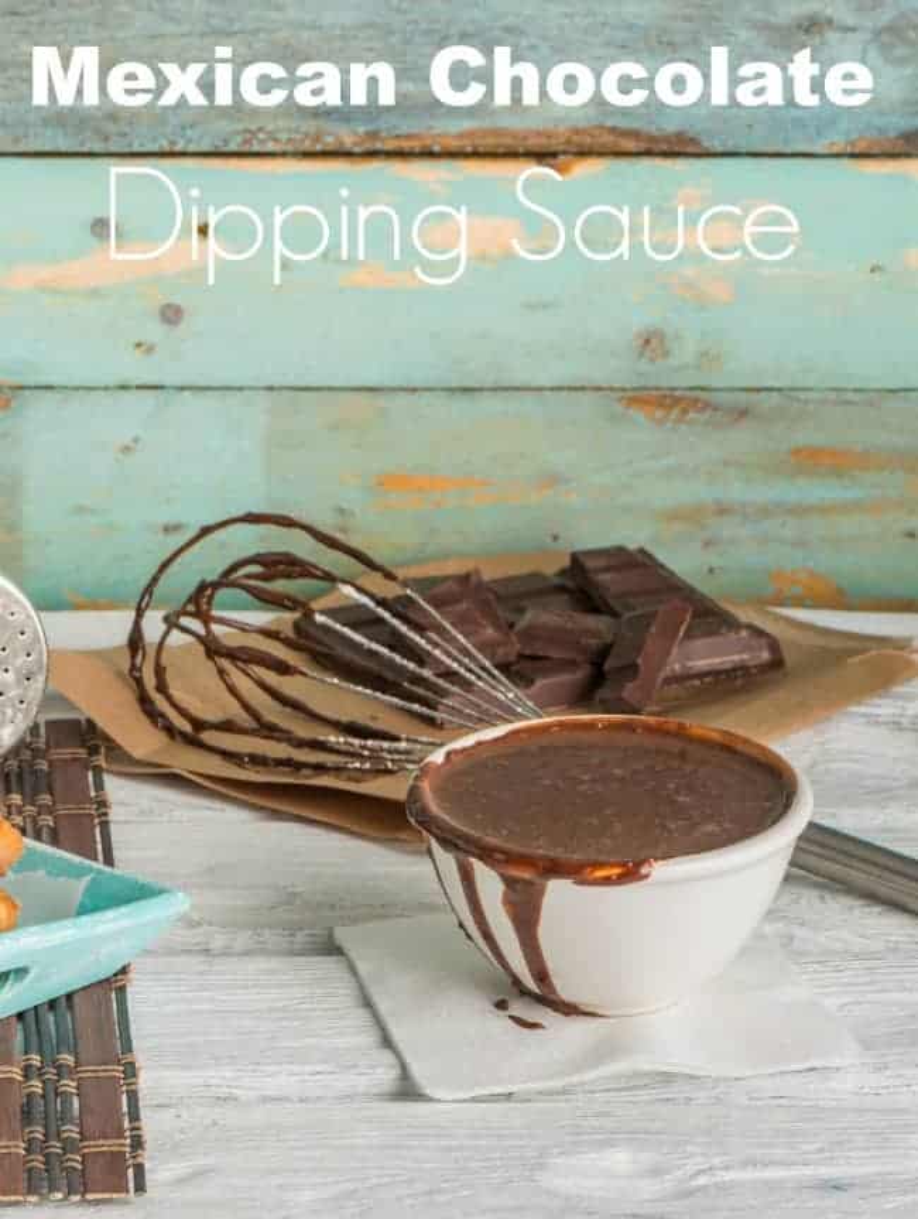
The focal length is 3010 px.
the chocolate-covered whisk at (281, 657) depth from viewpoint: 41.1 inches
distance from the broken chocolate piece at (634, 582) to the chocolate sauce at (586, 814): 12.2 inches
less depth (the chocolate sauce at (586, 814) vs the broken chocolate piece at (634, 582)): The chocolate sauce
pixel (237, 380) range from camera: 45.8 inches
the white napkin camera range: 29.5 inches
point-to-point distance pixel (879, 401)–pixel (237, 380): 9.9 inches
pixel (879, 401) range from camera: 46.3 inches
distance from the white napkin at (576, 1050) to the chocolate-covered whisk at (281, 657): 12.6 inches
